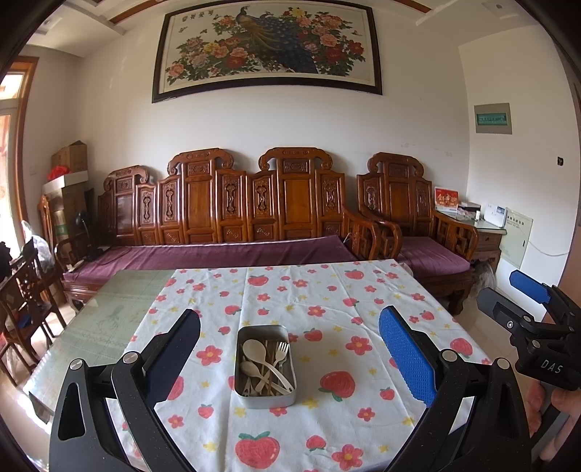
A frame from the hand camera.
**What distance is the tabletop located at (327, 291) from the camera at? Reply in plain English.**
Estimated at 76.7 centimetres.

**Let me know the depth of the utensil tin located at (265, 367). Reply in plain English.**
44.9 centimetres from the camera.

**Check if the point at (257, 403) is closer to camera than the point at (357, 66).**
Yes.

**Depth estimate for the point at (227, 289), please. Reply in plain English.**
Close to 77.7 centimetres.

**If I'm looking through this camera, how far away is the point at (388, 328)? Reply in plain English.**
Roughly 10.0 centimetres.

